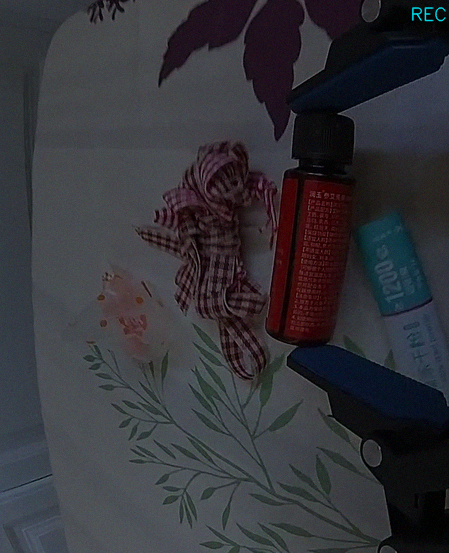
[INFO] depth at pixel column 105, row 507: 31 cm
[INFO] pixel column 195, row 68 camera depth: 17 cm
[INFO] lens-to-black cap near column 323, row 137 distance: 11 cm
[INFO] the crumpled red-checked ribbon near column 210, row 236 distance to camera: 16 cm
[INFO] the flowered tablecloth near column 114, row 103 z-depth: 21 cm
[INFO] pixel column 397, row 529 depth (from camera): 7 cm
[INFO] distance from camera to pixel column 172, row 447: 23 cm
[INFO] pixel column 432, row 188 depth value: 12 cm
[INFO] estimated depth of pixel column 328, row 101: 10 cm
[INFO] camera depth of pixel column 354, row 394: 9 cm
